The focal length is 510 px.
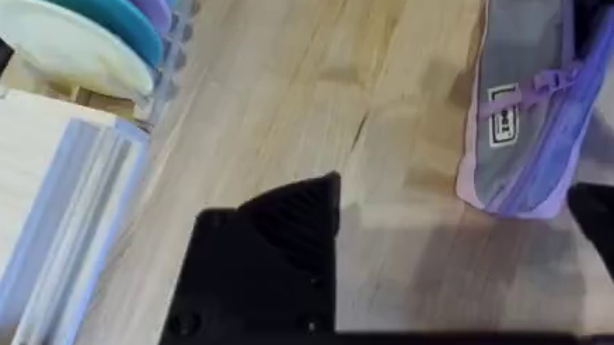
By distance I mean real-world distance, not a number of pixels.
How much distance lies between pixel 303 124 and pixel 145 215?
0.141m

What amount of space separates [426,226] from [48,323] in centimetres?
28.0

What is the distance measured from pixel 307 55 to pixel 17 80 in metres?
0.248

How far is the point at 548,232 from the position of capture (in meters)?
0.344

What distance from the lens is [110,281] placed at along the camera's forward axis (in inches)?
15.59

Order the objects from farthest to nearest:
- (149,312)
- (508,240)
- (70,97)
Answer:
(70,97) > (149,312) > (508,240)

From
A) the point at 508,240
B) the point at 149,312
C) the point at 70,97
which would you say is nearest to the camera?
the point at 508,240

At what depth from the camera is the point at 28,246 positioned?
1.209ft

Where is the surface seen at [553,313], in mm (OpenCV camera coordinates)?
(163, 93, 331)

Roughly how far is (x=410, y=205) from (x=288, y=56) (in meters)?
0.156

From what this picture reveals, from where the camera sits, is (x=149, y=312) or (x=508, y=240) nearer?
(x=508, y=240)

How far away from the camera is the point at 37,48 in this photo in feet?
1.254

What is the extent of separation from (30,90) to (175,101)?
0.411 ft

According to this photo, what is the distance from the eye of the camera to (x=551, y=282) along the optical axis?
0.336 meters

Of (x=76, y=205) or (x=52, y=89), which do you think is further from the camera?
(x=52, y=89)

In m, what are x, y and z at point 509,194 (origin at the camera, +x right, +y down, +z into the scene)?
(0.125, 0.013, 0.308)

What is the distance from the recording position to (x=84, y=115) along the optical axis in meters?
0.375

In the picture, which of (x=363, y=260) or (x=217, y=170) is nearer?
(x=363, y=260)

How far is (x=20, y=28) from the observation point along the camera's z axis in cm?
36.0

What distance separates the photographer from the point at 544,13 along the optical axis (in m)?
0.298

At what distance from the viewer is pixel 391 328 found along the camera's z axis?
1.131 ft

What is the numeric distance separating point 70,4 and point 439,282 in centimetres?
30.6

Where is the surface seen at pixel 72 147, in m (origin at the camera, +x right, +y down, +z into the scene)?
(-0.169, -0.018, 0.380)
